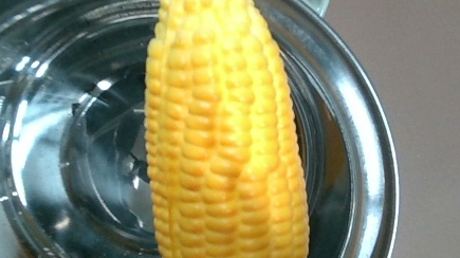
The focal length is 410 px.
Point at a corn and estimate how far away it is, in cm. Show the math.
Location: (221, 126)
Edge pixels: (146, 147), (295, 131)
Span in the image = sqrt((295 - 146)^2 + (147 - 131)^2) = 150 px
Physical span: about 4.3 cm
Distance from the camera = focal length * physical span / span in the image = 410 * 4.3 / 150 = 11.8 cm
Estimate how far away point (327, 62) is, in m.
0.18
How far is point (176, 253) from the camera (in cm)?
11.5
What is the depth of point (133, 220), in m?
0.24
